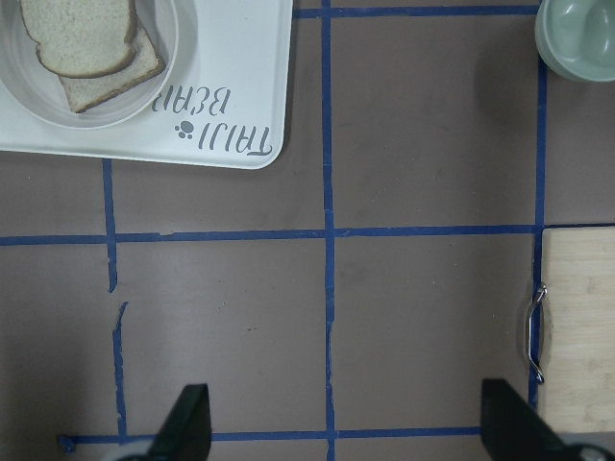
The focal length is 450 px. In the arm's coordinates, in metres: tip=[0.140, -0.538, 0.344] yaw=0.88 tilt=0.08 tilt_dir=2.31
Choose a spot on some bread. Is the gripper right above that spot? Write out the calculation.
Bread: pixel (84, 37)
Spot straight below the gripper: (318, 271)
Error right in the image ≈ -0.226 m
Error up in the image ≈ 0.244 m
Image right, in the arm's axes = (cos(yaw), sin(yaw)) = (cos(0.88), sin(0.88)) = (0.637, 0.771)
Image up, in the arm's axes = (-sin(yaw), cos(yaw)) = (-0.771, 0.637)
Move = error right × image right + error up × image up = -0.226 × (0.637, 0.771) + 0.244 × (-0.771, 0.637) = (-0.332, -0.019) m
Goal = tip + move = (0.140, -0.538) + (-0.332, -0.019) = (-0.192, -0.557) m
Length of the move = √((-0.332)² + (-0.019)²) = 0.333 m
Lined up (within 0.02 m)? 0.333 ≥ 0.02, so no
